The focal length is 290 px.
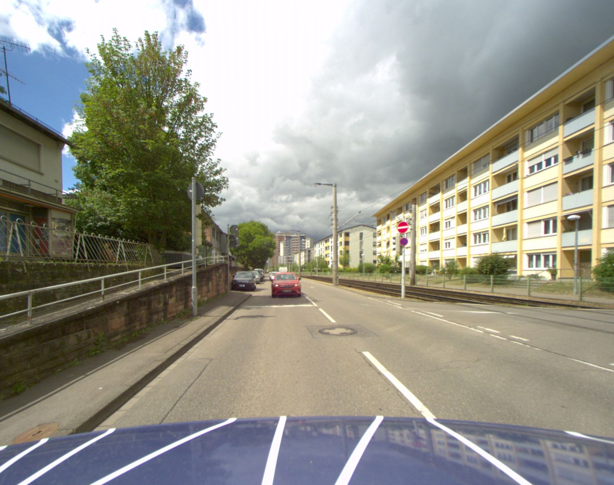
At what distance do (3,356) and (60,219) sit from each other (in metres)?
14.0

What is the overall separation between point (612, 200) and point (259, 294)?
22.9 meters

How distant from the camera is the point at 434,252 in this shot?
42.3 metres

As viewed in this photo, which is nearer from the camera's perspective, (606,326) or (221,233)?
(606,326)

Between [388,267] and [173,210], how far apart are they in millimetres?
42921

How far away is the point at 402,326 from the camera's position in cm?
821

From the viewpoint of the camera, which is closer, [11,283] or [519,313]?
[11,283]

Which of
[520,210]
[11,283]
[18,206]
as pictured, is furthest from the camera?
[520,210]

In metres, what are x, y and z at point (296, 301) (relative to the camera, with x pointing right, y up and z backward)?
(-0.61, -3.14, -14.86)

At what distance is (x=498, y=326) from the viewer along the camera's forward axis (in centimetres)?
810

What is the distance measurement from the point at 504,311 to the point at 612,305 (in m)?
6.22

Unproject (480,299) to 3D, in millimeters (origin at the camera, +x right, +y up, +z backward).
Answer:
(9781, -3326, -16919)

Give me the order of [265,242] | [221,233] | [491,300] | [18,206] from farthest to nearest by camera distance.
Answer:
[221,233], [265,242], [491,300], [18,206]

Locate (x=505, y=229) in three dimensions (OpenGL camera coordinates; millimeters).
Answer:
(19262, 1040, -30168)

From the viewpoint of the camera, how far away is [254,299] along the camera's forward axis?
1605 cm

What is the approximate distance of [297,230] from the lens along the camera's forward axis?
58.8 meters

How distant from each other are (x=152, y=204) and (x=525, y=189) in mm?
29221

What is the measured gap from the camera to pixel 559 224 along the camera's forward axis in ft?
75.0

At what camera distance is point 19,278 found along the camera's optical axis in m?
5.56

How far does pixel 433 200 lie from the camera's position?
4336 centimetres

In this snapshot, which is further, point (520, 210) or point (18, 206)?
point (520, 210)

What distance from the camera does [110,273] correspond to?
8795 mm

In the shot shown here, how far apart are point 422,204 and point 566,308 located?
3715cm
